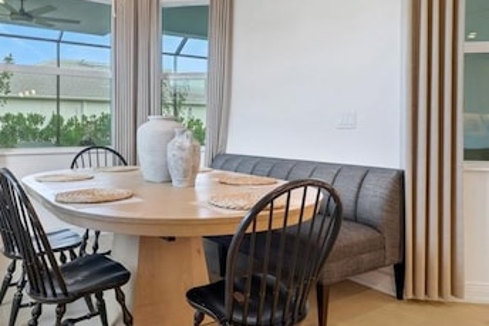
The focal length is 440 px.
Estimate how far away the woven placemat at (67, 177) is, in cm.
265.8
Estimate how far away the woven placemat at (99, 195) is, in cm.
199.8
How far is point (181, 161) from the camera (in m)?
2.336
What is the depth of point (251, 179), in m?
2.545
